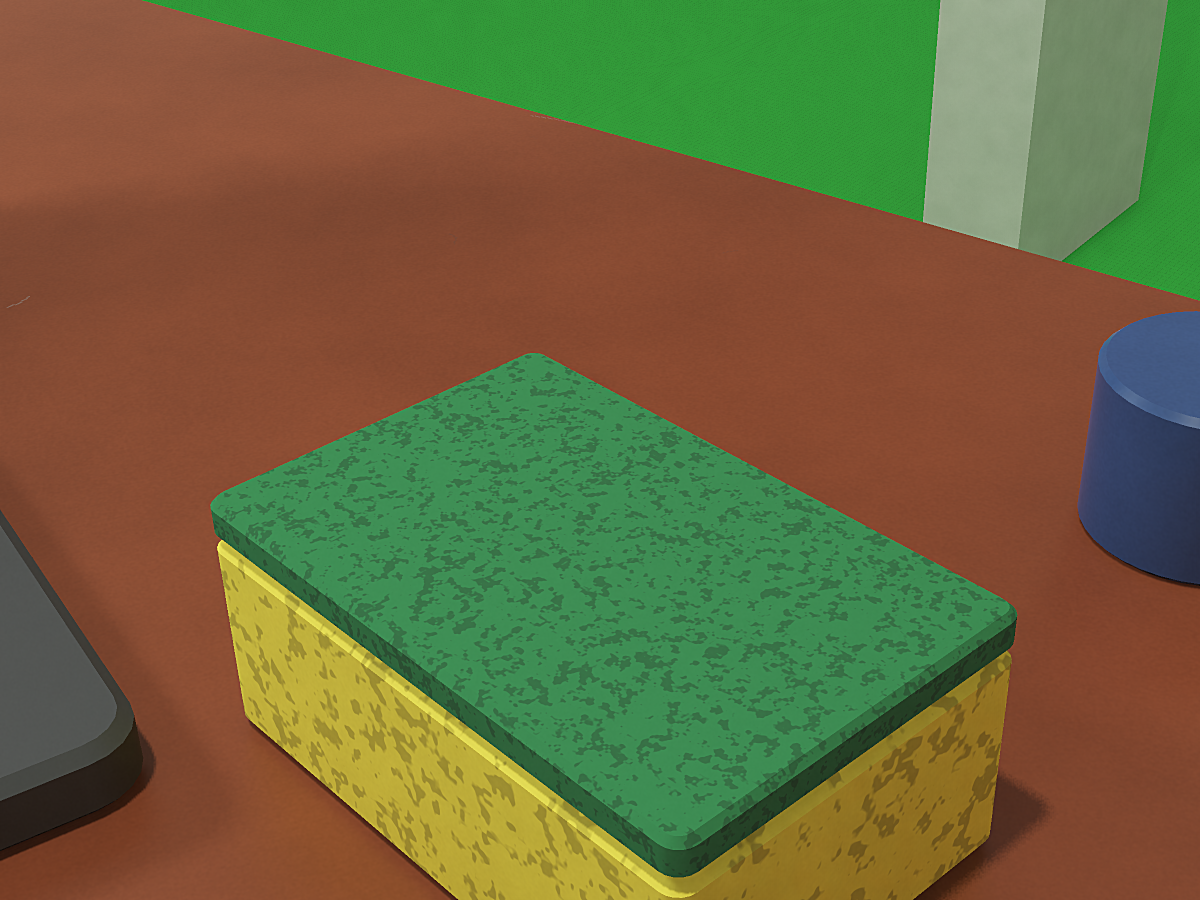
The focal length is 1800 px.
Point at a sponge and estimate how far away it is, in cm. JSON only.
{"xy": [610, 656], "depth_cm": 21.4}
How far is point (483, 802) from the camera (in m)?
0.216
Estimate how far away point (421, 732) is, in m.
0.221
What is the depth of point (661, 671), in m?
0.211
